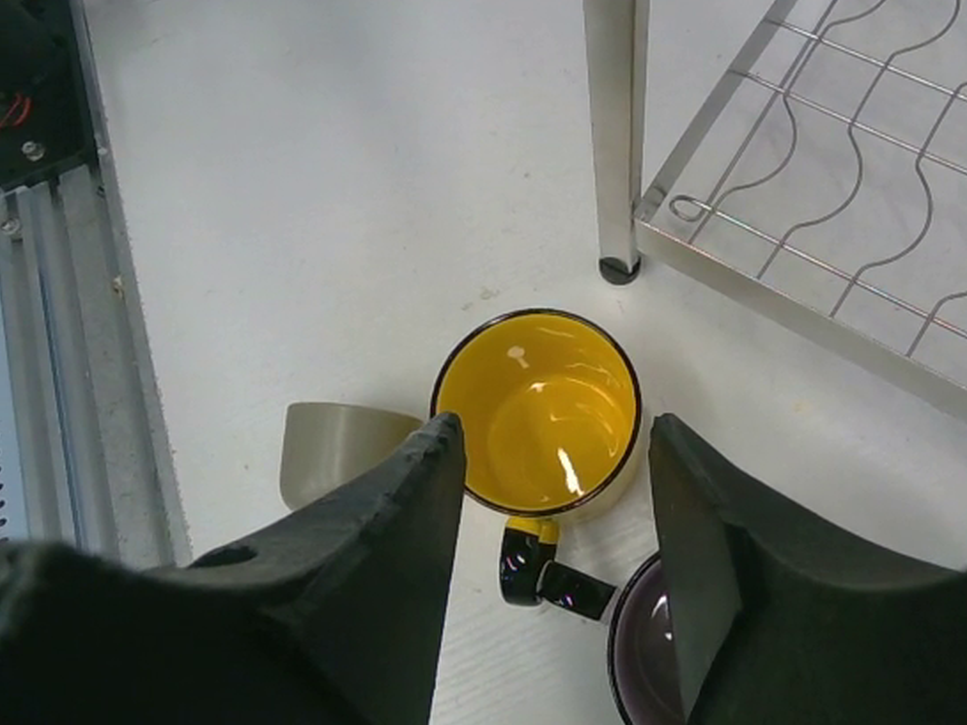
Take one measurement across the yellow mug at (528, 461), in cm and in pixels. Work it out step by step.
Physical span ≈ 11.9 cm
Edge pixels: (504, 596), (556, 310)
Span in the image = sqrt((556 - 504)^2 + (596 - 310)^2) = 291 px
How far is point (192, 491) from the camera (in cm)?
38.2
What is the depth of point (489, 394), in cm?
34.4
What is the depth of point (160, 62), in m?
0.496
